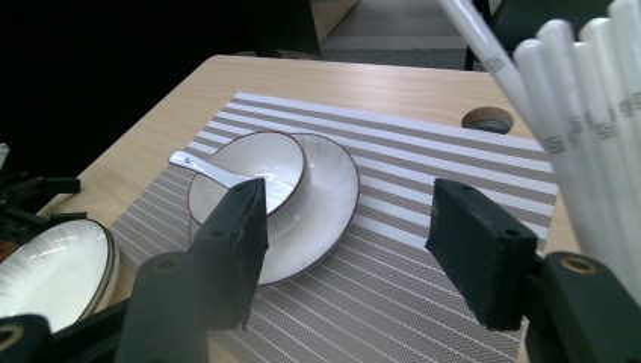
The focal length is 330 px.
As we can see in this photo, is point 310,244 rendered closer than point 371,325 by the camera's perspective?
No

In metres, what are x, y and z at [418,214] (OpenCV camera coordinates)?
(0.091, 0.030, 0.301)

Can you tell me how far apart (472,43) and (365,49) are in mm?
1775

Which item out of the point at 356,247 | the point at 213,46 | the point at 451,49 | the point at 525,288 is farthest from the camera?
the point at 213,46

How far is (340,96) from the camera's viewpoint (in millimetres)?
451

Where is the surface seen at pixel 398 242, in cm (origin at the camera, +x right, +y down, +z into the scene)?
(7.0, 5.4, 28.9)

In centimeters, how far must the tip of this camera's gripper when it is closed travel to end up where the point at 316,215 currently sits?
21.7

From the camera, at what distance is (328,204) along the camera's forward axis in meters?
0.33

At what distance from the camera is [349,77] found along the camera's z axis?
47.2 centimetres

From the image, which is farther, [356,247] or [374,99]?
[374,99]

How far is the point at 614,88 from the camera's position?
0.336 feet

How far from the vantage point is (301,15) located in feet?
4.66

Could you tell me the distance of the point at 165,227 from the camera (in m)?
0.39

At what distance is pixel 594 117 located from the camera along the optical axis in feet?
0.34

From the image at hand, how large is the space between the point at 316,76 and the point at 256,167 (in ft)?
0.76

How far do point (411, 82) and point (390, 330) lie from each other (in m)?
0.30

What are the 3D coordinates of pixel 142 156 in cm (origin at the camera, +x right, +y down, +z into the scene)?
(-27.6, -3.9, 51.0)

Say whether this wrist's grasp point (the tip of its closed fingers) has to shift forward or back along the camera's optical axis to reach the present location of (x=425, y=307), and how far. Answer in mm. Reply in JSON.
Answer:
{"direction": "forward", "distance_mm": 136}

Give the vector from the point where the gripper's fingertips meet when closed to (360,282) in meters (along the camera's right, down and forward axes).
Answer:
(0.026, 0.077, 0.165)

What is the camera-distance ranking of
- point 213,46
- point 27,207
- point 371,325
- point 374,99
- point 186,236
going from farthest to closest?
point 213,46, point 27,207, point 374,99, point 186,236, point 371,325

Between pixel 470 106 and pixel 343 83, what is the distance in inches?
6.99

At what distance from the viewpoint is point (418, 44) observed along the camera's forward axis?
5.357 feet

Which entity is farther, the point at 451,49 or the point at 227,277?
the point at 451,49

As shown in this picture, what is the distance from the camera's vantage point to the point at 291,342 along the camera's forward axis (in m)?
0.26

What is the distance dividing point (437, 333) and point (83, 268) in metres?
0.39

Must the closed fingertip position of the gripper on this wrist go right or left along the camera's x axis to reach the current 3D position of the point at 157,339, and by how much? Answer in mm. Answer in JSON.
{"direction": "left", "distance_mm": 33}

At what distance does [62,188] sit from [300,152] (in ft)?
1.36
